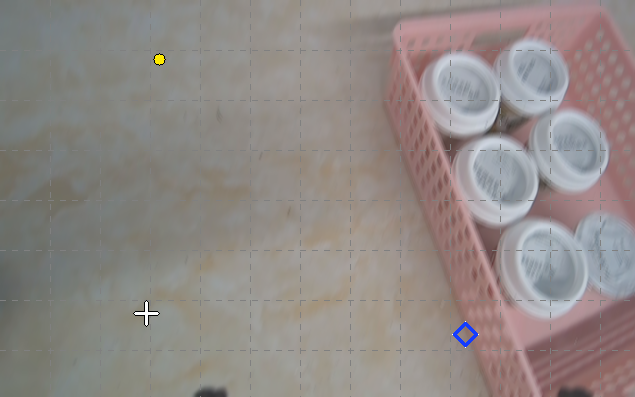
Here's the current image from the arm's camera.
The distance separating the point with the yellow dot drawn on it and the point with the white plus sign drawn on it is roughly 21cm.
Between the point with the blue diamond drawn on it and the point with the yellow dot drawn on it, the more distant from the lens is the point with the yellow dot drawn on it.
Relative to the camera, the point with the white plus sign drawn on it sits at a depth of 28cm.
